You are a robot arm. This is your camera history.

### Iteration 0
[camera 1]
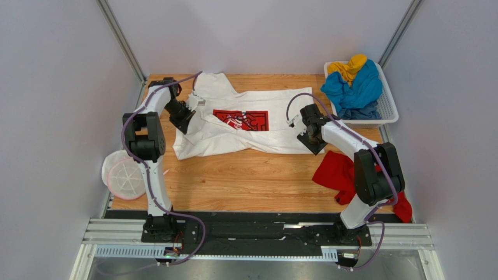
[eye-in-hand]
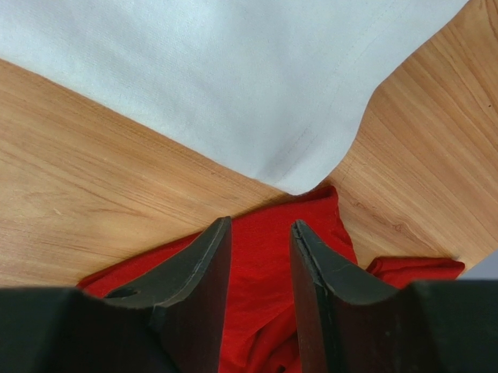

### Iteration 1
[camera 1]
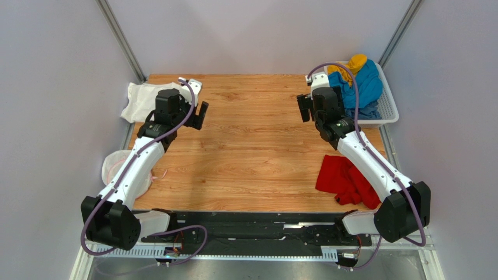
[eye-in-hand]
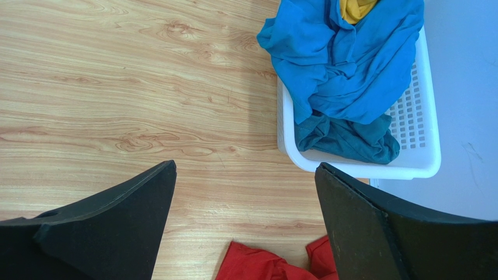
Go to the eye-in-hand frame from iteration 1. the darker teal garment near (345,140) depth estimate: 36 centimeters
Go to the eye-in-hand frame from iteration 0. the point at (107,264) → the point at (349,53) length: 17 centimeters
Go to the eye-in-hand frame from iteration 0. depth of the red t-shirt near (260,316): 23 centimeters
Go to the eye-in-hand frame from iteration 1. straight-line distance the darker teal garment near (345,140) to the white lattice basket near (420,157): 13 centimeters
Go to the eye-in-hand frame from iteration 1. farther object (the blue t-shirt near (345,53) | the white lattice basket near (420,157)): The white lattice basket
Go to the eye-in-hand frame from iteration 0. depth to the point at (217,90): 14 centimeters
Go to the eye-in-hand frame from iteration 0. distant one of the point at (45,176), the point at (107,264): The point at (107,264)
